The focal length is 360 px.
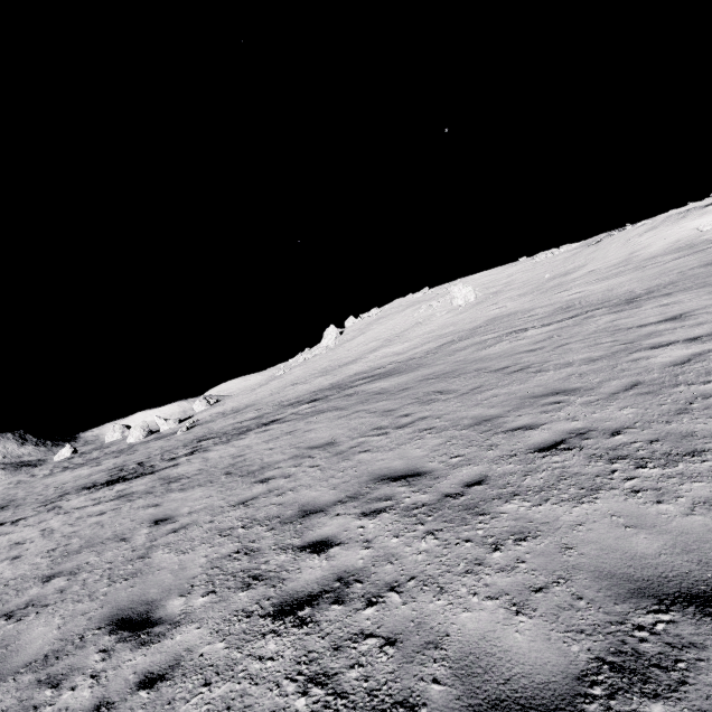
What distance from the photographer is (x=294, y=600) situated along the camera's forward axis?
3765 mm

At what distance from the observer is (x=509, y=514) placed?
13.3ft

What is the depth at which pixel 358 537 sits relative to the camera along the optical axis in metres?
4.58

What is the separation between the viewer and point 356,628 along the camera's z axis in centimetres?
313

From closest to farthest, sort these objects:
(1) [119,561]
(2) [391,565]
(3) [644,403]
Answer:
(2) [391,565], (3) [644,403], (1) [119,561]

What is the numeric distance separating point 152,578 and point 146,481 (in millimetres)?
9313

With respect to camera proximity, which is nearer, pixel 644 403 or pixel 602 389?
pixel 644 403

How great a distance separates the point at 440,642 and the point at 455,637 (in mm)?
116

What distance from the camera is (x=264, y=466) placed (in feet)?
31.8

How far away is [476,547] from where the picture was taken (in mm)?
3664

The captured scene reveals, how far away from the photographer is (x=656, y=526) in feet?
10.4

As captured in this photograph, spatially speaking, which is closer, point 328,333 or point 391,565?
point 391,565

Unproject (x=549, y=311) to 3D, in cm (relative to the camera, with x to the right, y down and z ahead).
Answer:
(1161, -263, 2154)

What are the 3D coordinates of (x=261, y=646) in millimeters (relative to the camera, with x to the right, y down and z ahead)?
(-863, 2658, 3276)

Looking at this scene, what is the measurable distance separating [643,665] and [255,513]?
18.9 ft

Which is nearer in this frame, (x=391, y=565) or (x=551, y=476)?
(x=391, y=565)

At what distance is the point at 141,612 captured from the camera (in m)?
4.49

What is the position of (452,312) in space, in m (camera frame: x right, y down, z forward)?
(10.65, -4.69, 39.36)

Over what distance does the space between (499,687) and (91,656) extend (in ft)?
14.2

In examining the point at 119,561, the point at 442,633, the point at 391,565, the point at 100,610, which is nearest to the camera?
the point at 442,633

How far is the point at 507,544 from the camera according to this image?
3563 mm

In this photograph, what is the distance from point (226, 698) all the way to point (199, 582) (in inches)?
86.4

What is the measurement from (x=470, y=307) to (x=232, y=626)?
3802cm
